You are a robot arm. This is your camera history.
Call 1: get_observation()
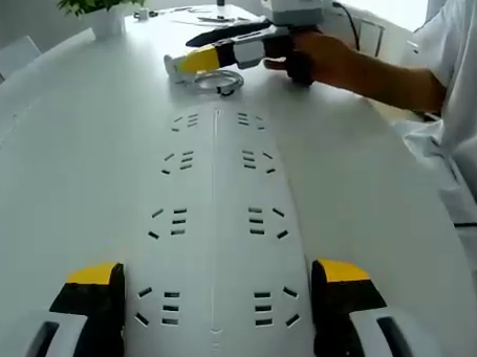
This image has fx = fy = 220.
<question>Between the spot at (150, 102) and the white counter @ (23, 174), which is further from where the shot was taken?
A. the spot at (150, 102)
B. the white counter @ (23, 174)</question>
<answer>A</answer>
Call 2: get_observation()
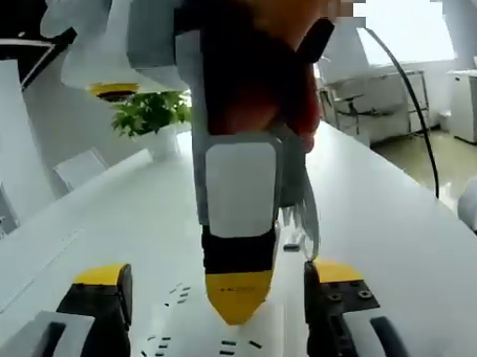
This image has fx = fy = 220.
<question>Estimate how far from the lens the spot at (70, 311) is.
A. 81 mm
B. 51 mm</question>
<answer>B</answer>
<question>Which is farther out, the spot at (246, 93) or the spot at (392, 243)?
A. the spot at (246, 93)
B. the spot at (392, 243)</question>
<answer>B</answer>
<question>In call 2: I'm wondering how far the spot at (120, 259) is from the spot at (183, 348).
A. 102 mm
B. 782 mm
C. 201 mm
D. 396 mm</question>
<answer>C</answer>
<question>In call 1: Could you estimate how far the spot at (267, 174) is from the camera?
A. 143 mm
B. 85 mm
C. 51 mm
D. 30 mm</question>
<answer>A</answer>
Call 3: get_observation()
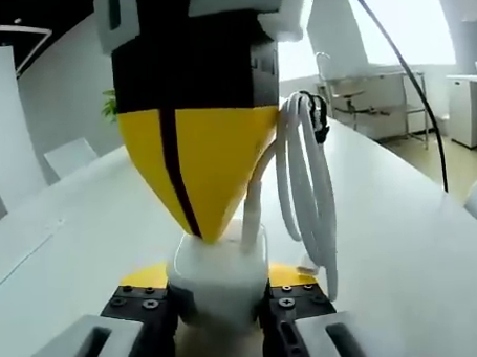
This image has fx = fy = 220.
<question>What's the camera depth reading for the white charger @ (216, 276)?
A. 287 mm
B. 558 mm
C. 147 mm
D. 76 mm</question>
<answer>D</answer>
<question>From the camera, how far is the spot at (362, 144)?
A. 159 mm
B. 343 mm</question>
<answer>B</answer>
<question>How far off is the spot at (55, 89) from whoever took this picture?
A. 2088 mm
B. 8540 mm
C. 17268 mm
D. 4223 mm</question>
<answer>A</answer>
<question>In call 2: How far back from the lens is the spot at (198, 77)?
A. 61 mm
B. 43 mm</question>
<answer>A</answer>
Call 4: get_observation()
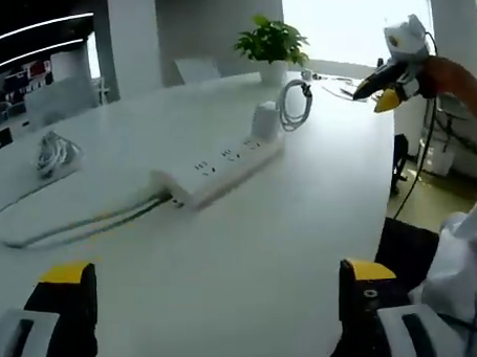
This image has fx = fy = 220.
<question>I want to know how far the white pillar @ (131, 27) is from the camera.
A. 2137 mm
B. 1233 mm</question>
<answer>A</answer>
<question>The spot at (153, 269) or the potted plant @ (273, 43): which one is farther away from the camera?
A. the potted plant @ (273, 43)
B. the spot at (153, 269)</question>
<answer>A</answer>
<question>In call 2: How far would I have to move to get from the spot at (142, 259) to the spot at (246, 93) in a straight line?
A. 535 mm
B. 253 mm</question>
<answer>B</answer>
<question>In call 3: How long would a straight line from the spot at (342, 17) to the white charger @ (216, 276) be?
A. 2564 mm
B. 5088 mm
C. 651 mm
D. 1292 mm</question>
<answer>A</answer>
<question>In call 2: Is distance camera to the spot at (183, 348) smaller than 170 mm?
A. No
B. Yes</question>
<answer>B</answer>
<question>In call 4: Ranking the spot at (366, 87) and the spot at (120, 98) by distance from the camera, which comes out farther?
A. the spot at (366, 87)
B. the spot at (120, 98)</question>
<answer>B</answer>
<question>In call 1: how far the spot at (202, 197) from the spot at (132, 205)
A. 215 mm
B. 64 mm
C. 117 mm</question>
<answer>B</answer>
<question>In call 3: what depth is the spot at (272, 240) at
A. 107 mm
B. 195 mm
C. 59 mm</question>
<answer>B</answer>
